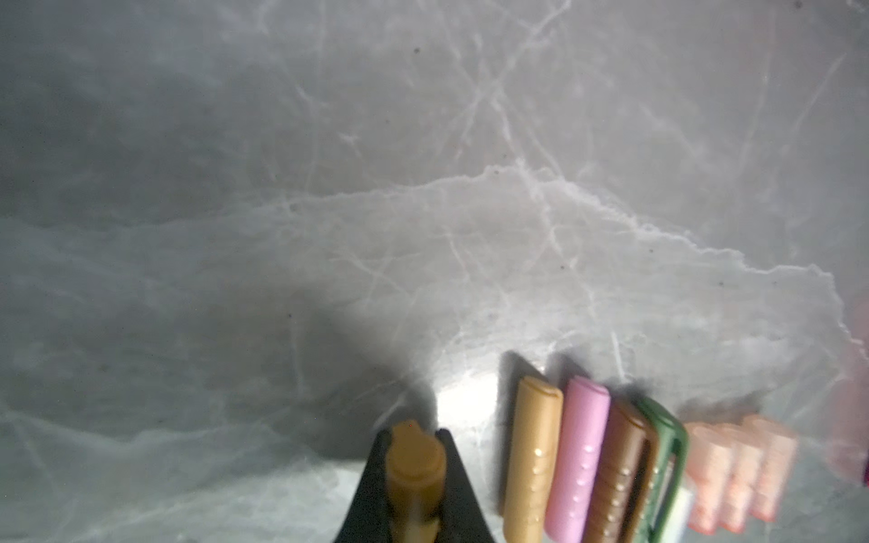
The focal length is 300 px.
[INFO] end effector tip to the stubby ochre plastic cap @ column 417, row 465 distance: 1.1 in
